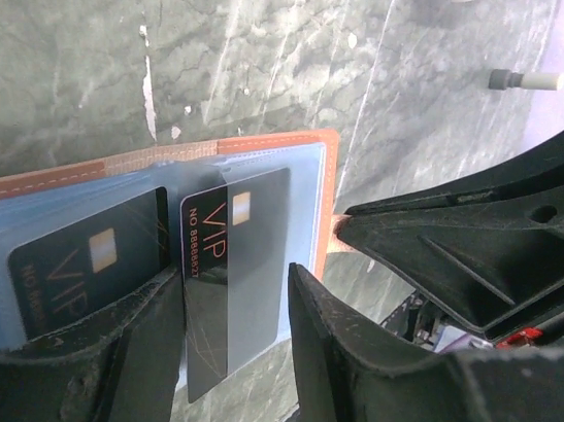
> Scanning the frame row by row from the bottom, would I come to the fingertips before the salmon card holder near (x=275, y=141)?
Yes.
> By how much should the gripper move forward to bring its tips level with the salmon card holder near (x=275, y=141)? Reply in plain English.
The remaining forward travel before the fingers are even with the salmon card holder near (x=275, y=141) is 2.1 inches.
